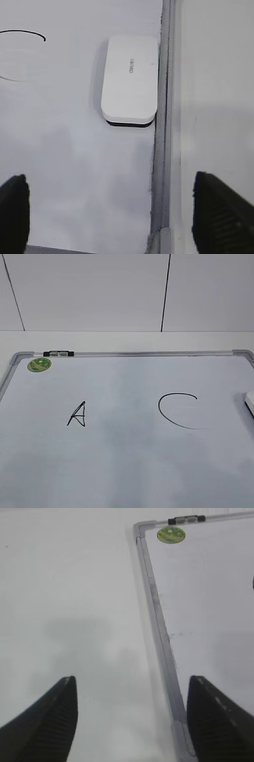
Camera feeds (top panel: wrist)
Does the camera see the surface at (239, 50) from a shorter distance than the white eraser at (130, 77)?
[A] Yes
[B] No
B
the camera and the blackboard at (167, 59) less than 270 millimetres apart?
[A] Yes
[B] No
B
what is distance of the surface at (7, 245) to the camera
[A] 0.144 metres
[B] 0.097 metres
B
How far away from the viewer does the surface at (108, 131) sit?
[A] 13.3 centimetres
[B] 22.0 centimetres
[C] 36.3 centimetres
C
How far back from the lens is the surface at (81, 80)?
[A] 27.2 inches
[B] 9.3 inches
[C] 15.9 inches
C
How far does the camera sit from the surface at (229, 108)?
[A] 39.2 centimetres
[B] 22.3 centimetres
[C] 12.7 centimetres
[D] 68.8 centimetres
A
